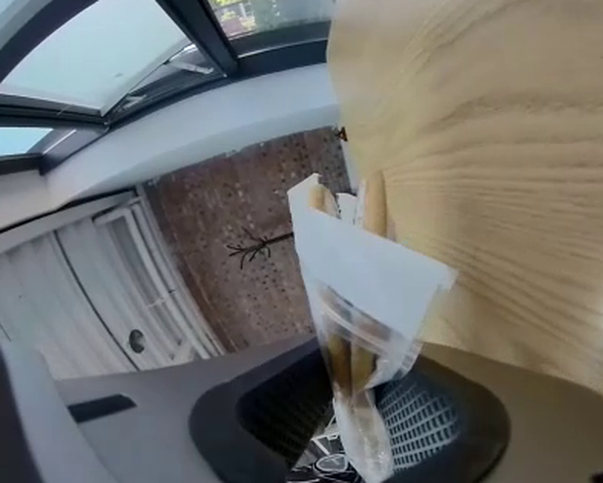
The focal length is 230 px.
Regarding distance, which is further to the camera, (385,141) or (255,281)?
(255,281)

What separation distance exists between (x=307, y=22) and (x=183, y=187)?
6.839 feet

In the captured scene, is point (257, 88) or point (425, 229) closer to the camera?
point (425, 229)

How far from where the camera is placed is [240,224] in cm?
262.0

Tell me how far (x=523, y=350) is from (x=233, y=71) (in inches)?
57.78

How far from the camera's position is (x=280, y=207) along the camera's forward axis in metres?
2.56

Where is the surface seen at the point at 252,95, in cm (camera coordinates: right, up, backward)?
(-30.1, 79.1, -115.6)

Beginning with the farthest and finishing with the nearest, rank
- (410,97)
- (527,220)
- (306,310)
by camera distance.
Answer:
(306,310) > (410,97) > (527,220)

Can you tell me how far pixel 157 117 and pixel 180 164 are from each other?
975 millimetres

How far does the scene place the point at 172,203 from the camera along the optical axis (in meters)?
2.54

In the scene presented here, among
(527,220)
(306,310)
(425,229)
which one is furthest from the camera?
(306,310)

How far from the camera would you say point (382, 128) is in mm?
220

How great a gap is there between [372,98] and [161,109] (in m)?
1.44

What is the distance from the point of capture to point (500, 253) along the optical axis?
0.333ft

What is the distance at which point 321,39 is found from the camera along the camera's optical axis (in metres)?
1.00

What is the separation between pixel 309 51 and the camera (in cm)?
104.1

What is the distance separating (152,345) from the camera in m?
2.40

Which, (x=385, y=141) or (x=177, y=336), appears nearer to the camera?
(x=385, y=141)

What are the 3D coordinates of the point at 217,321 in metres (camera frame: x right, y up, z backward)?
(-1.134, -1.049, -3.043)

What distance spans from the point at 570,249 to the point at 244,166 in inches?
101.86

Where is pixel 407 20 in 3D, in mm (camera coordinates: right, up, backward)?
(64, 153, -107)

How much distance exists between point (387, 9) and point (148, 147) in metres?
1.53

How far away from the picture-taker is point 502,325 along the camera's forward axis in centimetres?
11.4
